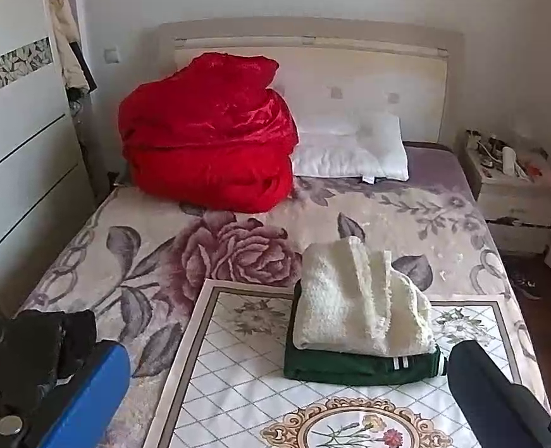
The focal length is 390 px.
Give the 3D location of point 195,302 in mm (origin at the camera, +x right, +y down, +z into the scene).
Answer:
(-211, 204, 989)

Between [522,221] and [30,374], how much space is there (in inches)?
75.79

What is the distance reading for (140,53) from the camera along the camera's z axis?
1726 millimetres

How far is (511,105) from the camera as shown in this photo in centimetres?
155.7

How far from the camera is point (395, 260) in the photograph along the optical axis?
1.094 m

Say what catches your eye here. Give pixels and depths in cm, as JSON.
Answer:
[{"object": "red quilt", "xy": [208, 135], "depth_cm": 120.7}, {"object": "crumpled black garment", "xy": [40, 357], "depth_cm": 75.2}, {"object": "folded cream fleece garment", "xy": [363, 300], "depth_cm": 80.3}]

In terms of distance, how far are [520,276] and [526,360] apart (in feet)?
3.120

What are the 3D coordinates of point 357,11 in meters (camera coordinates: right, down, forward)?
(0.349, -0.918, 1.471)

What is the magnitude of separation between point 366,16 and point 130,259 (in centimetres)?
135.1

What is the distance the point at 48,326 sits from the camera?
2.708ft

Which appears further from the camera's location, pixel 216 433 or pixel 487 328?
pixel 487 328

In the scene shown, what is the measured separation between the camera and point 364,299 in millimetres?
803

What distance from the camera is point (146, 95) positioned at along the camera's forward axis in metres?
1.297

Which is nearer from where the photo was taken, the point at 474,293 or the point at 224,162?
the point at 474,293

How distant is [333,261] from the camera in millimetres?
892

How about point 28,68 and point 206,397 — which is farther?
point 28,68

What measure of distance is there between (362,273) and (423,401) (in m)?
0.318

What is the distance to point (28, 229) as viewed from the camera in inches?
60.44
